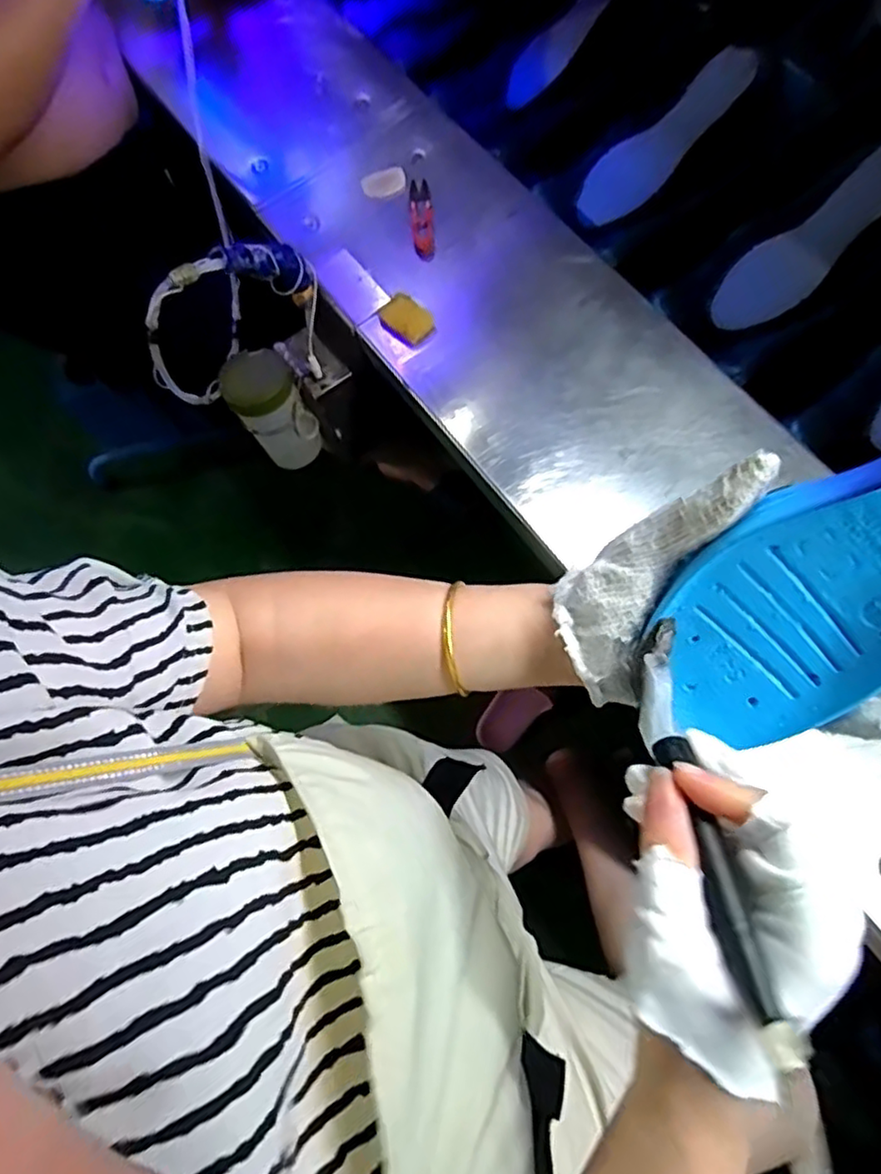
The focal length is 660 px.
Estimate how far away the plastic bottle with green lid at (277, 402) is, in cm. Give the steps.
Opposite edges: (237, 354), (308, 466)
Real span ≈ 15.3 cm
Span in pixels = √((308 - 237)² + (466 - 354)²) = 133 px
Distance = focal length × real span / span in pixels = 660 × 15.3 / 133 = 75.9 cm
